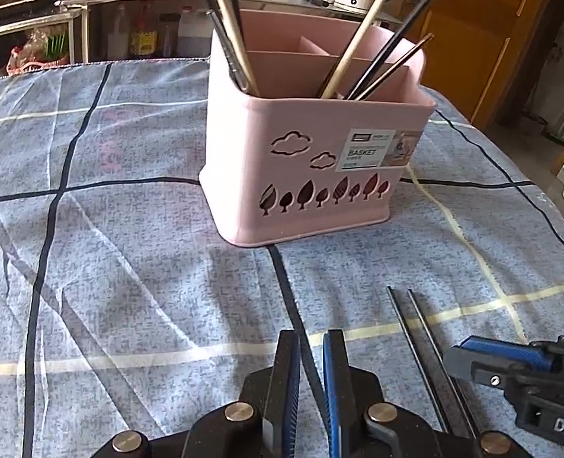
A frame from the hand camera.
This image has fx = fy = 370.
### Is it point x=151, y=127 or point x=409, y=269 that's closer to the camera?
point x=409, y=269

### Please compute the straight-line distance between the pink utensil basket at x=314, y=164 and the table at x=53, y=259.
approx. 18.8 cm

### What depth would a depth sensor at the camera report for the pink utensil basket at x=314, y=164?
approx. 23.2 cm

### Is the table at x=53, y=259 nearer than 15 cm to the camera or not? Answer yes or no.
no

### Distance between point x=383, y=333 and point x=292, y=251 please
approx. 8.5 cm

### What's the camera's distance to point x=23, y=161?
approx. 27.9 cm

